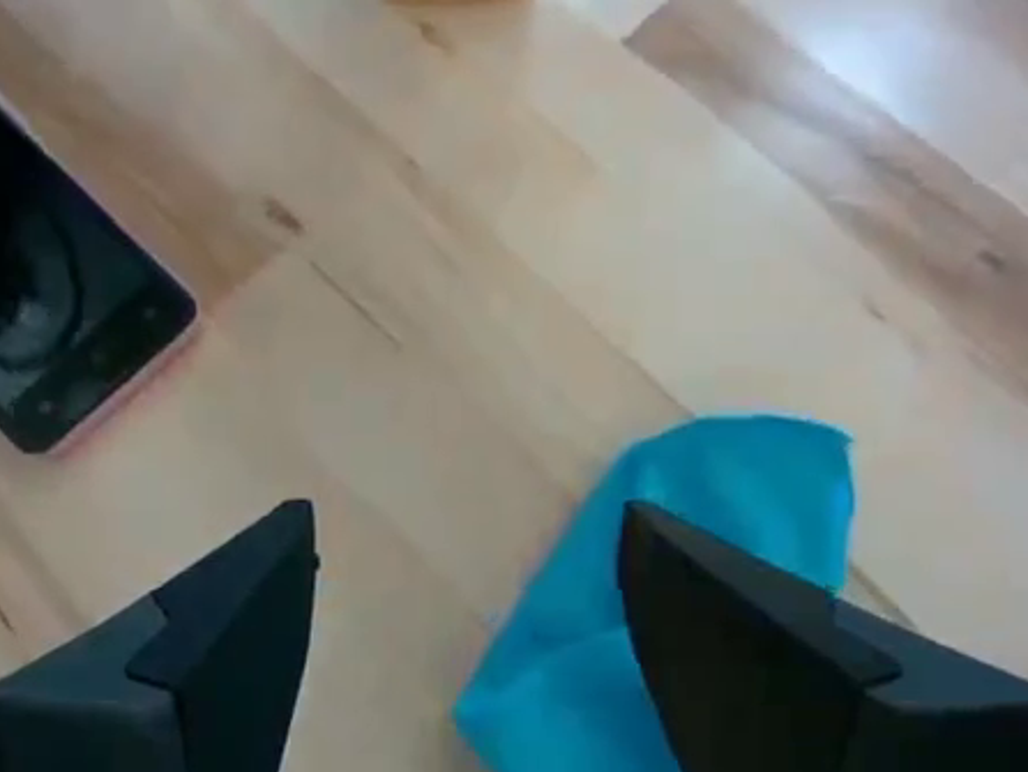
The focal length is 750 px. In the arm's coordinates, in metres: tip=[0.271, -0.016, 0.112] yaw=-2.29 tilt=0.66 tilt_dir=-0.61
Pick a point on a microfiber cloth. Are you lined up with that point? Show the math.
Microfiber cloth: pixel (752, 489)
Where the gripper would land, going straight down: (492, 595)
Offset right in the picture ≈ 0.077 m
Offset up in the picture ≈ 0.029 m
Picture right, in the arm's axes = (cos(yaw), sin(yaw)) = (cos(-2.29), sin(-2.29)) = (-0.659, -0.752)
Picture up, in the arm's axes = (-sin(yaw), cos(yaw)) = (0.752, -0.659)
Move = offset right × picture right + offset up × picture up = 0.077 × (-0.659, -0.752) + 0.029 × (0.752, -0.659) = (-0.029, -0.077) m
Goal = tip + move = (0.271, -0.016) + (-0.029, -0.077) = (0.242, -0.093) m
Distance to move = √((-0.029)² + (-0.077)²) = 0.082 m
Lined up (within 0.02 m)? 0.082 ≥ 0.02, so no
